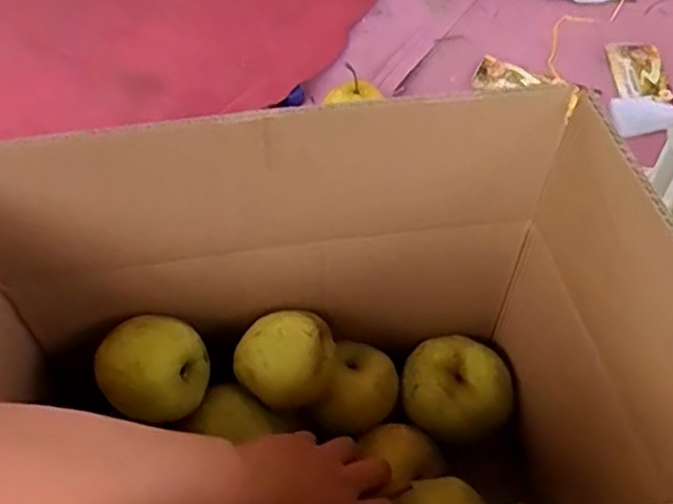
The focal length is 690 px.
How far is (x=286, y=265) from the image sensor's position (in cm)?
52.8

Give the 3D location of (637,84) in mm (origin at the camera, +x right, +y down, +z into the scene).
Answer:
(426, -237, 977)

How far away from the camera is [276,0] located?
106.0 cm

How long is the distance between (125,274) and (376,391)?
22.3cm

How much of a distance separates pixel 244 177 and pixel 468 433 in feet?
0.934

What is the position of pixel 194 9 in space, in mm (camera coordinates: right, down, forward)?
(-208, -356, 1013)

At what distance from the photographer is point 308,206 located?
49.0 centimetres

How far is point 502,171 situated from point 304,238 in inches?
5.89

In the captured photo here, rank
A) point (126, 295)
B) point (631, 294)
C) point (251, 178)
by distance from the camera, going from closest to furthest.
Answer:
point (631, 294) → point (251, 178) → point (126, 295)

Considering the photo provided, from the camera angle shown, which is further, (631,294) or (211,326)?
(211,326)

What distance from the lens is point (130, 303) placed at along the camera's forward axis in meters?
0.518

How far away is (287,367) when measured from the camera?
509mm

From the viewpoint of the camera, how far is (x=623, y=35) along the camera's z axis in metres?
1.041

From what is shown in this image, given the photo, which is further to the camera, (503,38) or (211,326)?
(503,38)

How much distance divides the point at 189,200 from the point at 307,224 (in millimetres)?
92

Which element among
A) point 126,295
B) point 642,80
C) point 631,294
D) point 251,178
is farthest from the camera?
point 642,80

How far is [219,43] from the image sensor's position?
98.0 cm

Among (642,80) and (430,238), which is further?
(642,80)

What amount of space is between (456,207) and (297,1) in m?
0.678

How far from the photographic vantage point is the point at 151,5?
1.019m

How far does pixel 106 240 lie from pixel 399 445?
275mm

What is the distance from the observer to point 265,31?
3.323 feet

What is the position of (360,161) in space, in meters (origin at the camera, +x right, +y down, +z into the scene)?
(0.016, -0.061, 0.462)
